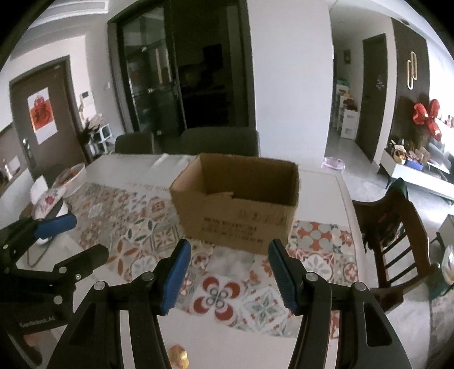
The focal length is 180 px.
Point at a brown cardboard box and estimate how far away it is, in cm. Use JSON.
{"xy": [240, 203], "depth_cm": 27.4}
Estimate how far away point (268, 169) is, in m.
0.38
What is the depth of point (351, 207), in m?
0.43
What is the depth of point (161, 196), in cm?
55.0
